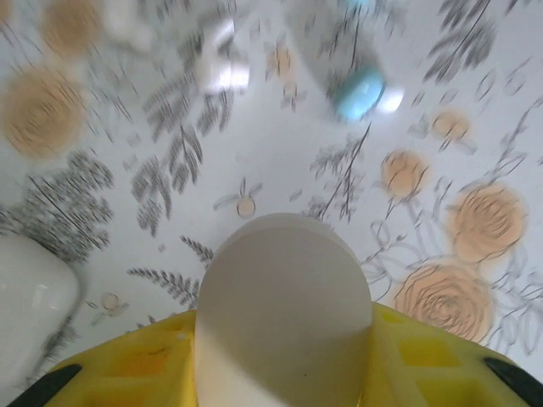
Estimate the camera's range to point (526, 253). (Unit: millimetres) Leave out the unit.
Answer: 130
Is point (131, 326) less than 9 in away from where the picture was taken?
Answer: yes
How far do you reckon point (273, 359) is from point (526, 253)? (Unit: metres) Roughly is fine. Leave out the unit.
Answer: 0.12
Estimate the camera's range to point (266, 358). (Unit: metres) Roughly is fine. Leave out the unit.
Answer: 0.07
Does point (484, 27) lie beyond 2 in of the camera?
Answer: yes
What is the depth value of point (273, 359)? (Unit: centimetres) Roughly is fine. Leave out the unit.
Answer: 7
